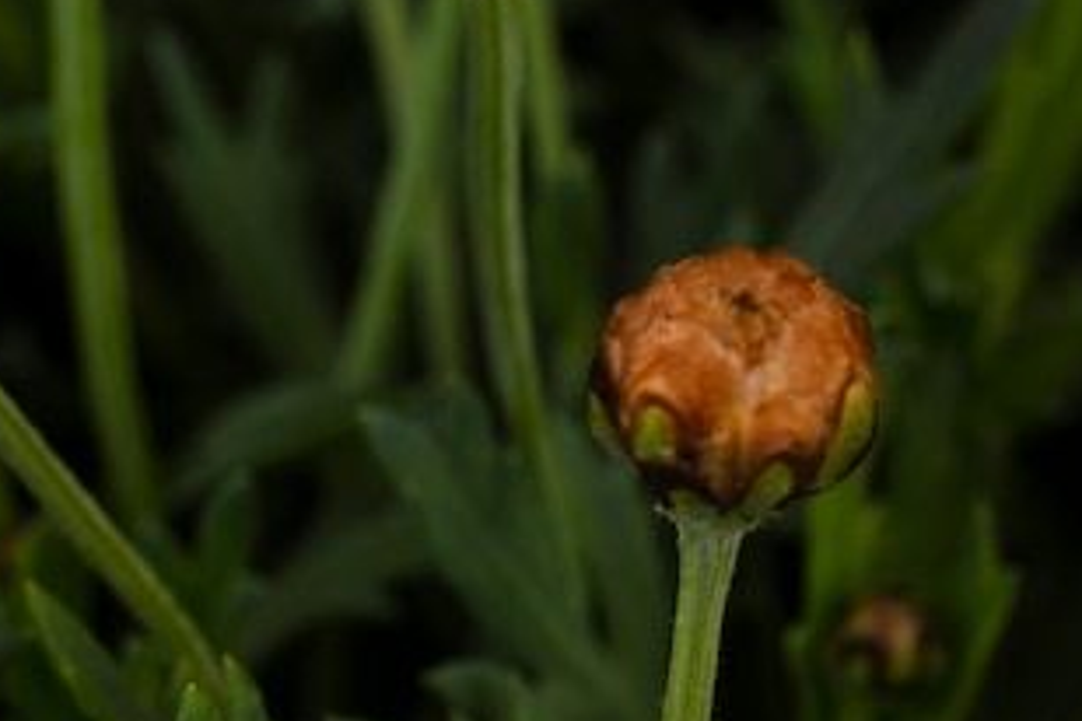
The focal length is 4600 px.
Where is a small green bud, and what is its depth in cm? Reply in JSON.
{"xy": [737, 383], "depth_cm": 17.3}
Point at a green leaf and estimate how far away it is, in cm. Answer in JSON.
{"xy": [495, 544], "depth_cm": 20.5}
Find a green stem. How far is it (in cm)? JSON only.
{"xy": [92, 169], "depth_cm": 21.1}
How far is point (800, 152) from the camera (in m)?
0.254
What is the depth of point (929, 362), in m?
0.223
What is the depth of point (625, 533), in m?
0.214
